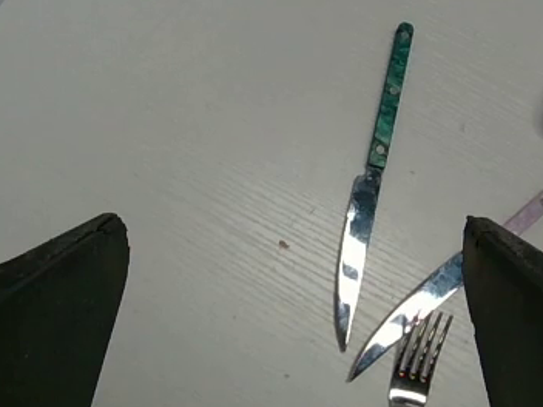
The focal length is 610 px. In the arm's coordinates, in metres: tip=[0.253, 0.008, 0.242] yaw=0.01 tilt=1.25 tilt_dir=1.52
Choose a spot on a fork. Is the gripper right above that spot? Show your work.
Fork: at (420, 349)
Spot straight below the gripper: (238, 325)
Gap right in the picture ≈ 0.113 m
Gap up in the picture ≈ -0.013 m
Picture right, in the arm's axes = (cos(yaw), sin(yaw)) = (cos(0.01), sin(0.01)) = (1.000, 0.010)
Picture up, in the arm's axes = (-sin(yaw), cos(yaw)) = (-0.010, 1.000)
Move = gap right · picture right + gap up · picture up = 0.113 · (1.000, 0.010) + (-0.013) · (-0.010, 1.000) = (0.113, -0.012) m
Goal = tip + move = (0.253, 0.008) + (0.113, -0.012) = (0.366, -0.004) m
Length of the move = √(0.113² + (-0.012)²) = 0.114 m
Lined up (within 0.02 m)? 0.114 ≥ 0.02, so no
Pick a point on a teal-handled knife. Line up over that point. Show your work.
Teal-handled knife: at (364, 195)
Spot straight below the gripper: (238, 325)
Gap right in the picture ≈ 0.079 m
Gap up in the picture ≈ 0.084 m
Picture right, in the arm's axes = (cos(yaw), sin(yaw)) = (cos(0.01), sin(0.01)) = (1.000, 0.010)
Picture up, in the arm's axes = (-sin(yaw), cos(yaw)) = (-0.010, 1.000)
Move = gap right · picture right + gap up · picture up = 0.079 · (1.000, 0.010) + 0.084 · (-0.010, 1.000) = (0.078, 0.085) m
Goal = tip + move = (0.253, 0.008) + (0.078, 0.085) = (0.331, 0.093) m
Length of the move = √(0.078² + 0.085²) = 0.115 m
Lined up already (within 0.02 m)? 0.115 ≥ 0.02, so no
